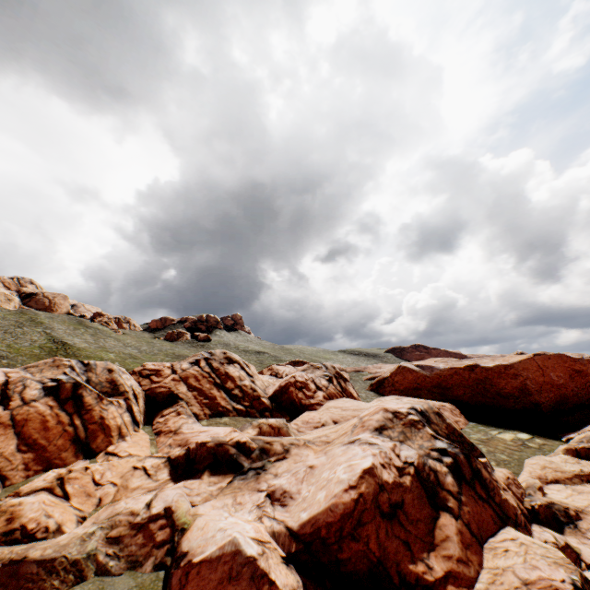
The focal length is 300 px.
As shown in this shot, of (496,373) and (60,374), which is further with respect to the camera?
(496,373)

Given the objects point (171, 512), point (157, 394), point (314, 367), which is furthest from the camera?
point (314, 367)

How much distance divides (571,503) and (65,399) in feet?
115

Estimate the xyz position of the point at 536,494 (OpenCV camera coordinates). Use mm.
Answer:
(15560, 12834, 18969)

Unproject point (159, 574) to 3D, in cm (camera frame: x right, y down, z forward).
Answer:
(-577, 1194, 1259)

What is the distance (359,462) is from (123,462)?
639 inches

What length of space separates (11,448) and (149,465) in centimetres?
810

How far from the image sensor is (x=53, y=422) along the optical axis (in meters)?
20.5

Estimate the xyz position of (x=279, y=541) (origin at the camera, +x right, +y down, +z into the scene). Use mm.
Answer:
(-670, 10854, 12984)

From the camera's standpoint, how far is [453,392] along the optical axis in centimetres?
4788

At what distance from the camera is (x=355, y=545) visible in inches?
458

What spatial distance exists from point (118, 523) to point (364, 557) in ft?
38.1

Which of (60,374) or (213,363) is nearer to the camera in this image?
(60,374)

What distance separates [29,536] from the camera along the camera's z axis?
44.2ft

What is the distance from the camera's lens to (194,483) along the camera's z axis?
1792cm

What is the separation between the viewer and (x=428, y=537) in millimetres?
12781

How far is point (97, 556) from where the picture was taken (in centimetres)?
1277

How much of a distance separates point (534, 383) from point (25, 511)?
5710 cm

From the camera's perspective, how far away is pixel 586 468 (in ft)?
73.9

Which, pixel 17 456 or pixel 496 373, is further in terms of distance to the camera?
pixel 496 373

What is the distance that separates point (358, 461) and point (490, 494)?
27.5 feet

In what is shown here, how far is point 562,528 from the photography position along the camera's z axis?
16.9 meters

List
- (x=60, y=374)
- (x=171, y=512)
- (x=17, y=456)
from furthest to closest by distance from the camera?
1. (x=60, y=374)
2. (x=17, y=456)
3. (x=171, y=512)
